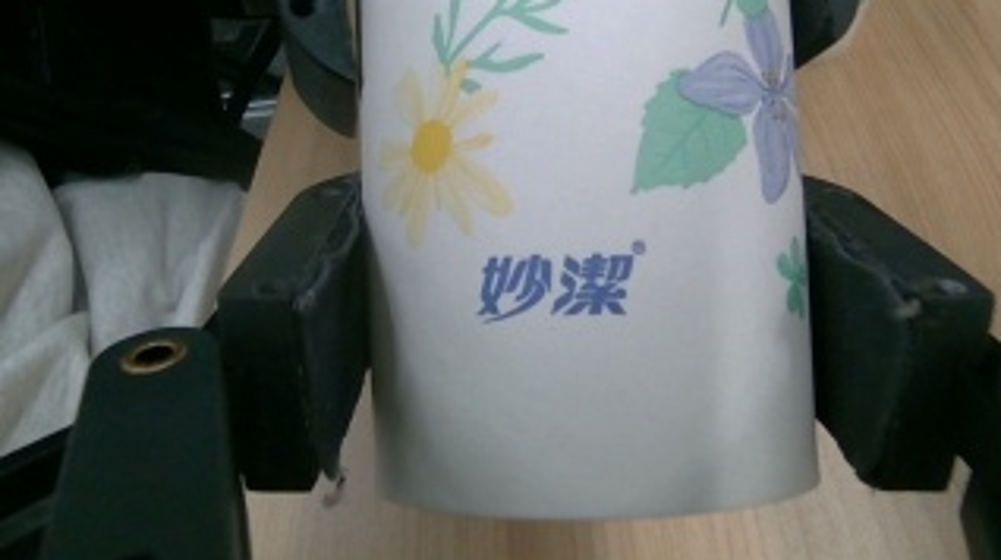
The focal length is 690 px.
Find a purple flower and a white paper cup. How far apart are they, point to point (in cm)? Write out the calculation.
Purple flower: at (735, 89), depth ≈ 7.3 cm
White paper cup: at (583, 193), depth ≈ 6.9 cm
Difference in the image plane ≈ 2.0 cm
Depth difference = 7.3 − 6.9 = 0.4 cm
Distance = √(difference in the image plane² + depth difference²) = √(2.0² + 0.4²) = 2.0 cm
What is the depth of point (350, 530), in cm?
20.7
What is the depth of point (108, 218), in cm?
30.1
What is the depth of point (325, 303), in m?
0.07
